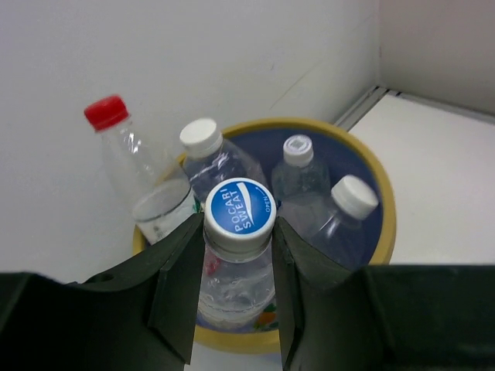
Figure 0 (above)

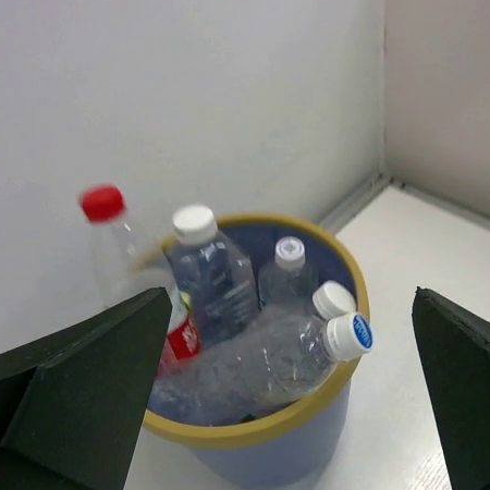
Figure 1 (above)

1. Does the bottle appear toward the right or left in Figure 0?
Left.
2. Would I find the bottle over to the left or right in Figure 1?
Left.
